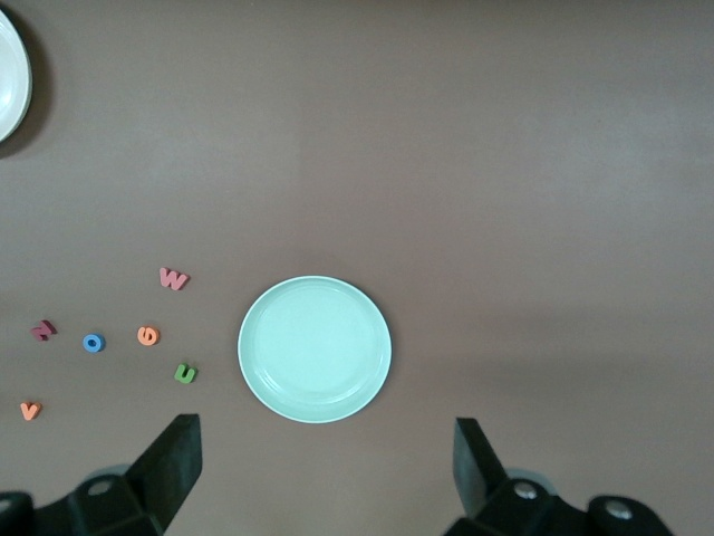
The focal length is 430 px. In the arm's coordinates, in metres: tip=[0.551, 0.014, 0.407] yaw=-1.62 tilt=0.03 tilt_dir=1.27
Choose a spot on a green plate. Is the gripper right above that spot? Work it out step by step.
Green plate: pixel (315, 348)
Spot straight below the gripper: (356, 281)
Gap right in the image ≈ -0.057 m
Gap up in the image ≈ -0.091 m
Image right, in the arm's axes = (cos(yaw), sin(yaw)) = (cos(-1.62), sin(-1.62)) = (-0.049, -0.999)
Image up, in the arm's axes = (-sin(yaw), cos(yaw)) = (0.999, -0.049)
Move = gap right * image right + gap up * image up = -0.057 * (-0.049, -0.999) + (-0.091) * (0.999, -0.049) = (-0.088, 0.061) m
Target = tip + move = (0.551, 0.014) + (-0.088, 0.061) = (0.463, 0.075) m
Distance to move = sqrt((-0.088)^2 + 0.061^2) = 0.107 m
Lined up (within 0.02 m)? 0.107 >= 0.02, so no
